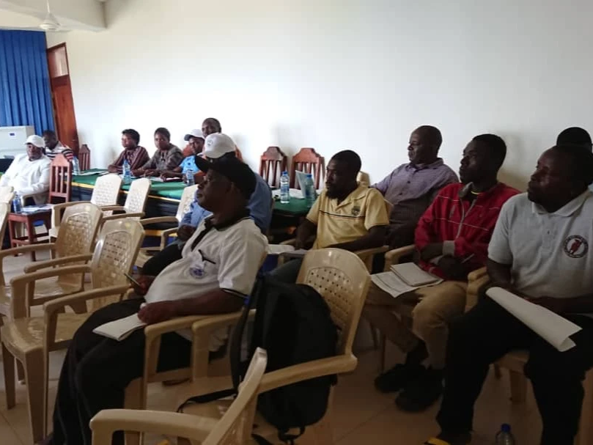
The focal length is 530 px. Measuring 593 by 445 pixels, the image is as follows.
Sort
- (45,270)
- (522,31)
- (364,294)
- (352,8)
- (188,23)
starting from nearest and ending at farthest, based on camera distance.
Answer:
(364,294) < (45,270) < (522,31) < (352,8) < (188,23)

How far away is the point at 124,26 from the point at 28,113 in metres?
2.25

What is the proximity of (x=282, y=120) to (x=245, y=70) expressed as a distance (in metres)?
0.66

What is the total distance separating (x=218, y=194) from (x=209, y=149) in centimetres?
143

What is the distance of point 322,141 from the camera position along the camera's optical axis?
14.7 feet

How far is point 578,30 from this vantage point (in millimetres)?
2955

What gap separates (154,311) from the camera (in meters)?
1.73

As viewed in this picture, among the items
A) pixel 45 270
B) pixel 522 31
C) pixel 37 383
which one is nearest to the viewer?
pixel 37 383

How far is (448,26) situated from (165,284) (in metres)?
2.66

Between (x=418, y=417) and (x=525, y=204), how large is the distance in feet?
3.12

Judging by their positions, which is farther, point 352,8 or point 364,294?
point 352,8

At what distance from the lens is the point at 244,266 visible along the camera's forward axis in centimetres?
177

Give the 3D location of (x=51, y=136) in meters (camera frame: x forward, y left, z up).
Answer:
(6.09, 2.86, 1.00)

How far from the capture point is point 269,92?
4.82m

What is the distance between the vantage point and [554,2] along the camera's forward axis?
3.03 m

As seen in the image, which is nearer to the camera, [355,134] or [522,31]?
[522,31]

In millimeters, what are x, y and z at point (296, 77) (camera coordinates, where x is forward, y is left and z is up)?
(4567, 1, 1257)

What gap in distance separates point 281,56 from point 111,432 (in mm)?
3967

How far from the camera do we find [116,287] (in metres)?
2.12

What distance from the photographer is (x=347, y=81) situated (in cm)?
419

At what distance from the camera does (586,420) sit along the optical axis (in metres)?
1.77

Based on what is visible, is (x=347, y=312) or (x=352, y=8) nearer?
(x=347, y=312)

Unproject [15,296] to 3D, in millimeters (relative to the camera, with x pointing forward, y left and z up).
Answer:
(2250, 1211, -319)
